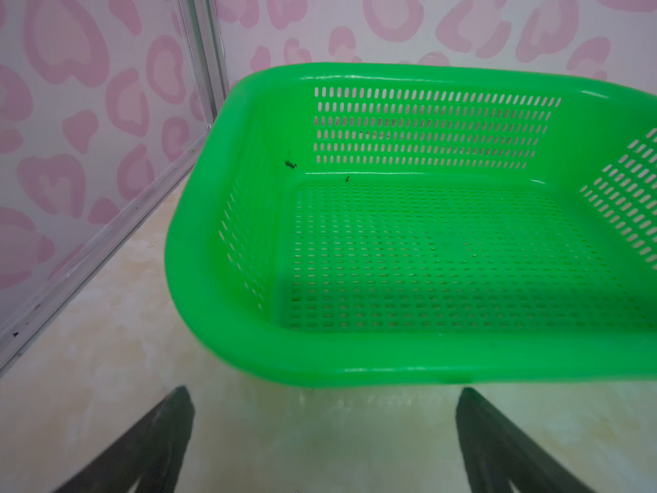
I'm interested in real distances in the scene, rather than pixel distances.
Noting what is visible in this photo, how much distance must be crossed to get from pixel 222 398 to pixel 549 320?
0.235 m

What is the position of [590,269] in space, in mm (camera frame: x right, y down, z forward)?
(225, 18, 243)

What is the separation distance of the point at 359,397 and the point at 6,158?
1.036ft

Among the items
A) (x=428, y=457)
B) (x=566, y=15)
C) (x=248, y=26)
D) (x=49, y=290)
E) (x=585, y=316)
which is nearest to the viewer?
(x=428, y=457)

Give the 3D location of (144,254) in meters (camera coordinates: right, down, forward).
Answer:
(-0.155, 0.006, 0.228)

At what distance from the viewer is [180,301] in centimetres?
10.5

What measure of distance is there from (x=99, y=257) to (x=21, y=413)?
164 mm

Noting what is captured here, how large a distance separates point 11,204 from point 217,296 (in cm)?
25.1

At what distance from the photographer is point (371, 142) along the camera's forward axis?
29.0 centimetres

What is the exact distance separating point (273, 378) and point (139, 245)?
0.205 metres

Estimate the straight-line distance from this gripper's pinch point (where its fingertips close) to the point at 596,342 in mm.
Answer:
98

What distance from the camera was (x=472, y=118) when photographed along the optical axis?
0.280m

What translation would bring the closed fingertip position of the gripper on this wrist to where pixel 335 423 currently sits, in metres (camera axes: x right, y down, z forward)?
(0.007, 0.046, 0.068)

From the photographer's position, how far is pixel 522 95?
271 mm

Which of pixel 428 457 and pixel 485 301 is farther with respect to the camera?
pixel 485 301

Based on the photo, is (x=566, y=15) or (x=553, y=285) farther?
(x=566, y=15)

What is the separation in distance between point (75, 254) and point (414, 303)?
333mm

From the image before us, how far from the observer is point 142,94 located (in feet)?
1.030

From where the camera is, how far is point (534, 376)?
9.4 centimetres

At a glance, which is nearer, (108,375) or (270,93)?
(108,375)

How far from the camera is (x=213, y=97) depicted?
412 mm

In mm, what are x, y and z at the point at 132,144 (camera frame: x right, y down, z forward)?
(-228, -111, 315)

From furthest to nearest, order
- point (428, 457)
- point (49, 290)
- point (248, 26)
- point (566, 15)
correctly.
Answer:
point (248, 26)
point (566, 15)
point (49, 290)
point (428, 457)

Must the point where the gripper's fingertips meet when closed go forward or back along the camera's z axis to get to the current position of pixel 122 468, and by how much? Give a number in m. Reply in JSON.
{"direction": "back", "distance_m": 0.031}

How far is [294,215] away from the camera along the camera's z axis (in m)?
0.263

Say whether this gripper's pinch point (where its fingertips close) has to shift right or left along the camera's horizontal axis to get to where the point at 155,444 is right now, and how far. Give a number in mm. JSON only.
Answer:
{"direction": "left", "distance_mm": 44}

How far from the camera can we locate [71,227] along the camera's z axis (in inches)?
10.60
